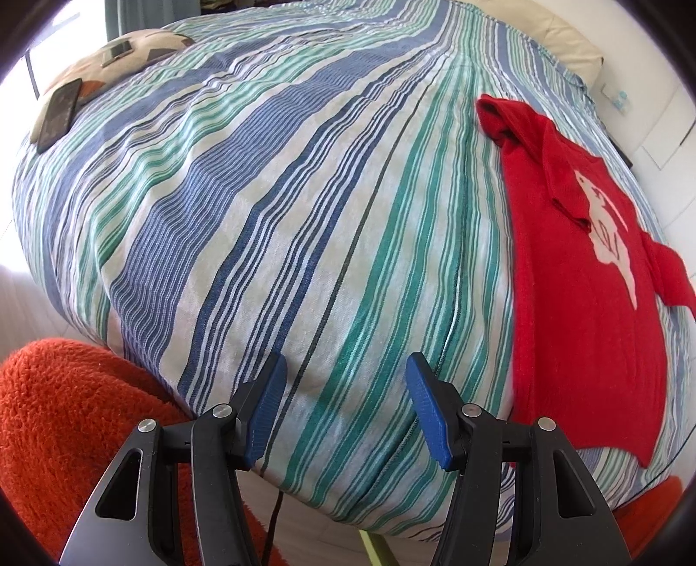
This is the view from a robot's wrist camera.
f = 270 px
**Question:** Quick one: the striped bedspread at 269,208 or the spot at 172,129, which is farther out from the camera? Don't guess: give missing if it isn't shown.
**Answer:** spot at 172,129

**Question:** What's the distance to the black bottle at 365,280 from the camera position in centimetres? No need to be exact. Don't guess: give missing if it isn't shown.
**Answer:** missing

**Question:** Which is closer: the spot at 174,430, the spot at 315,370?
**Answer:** spot at 174,430

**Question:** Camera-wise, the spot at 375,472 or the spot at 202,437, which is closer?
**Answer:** spot at 202,437

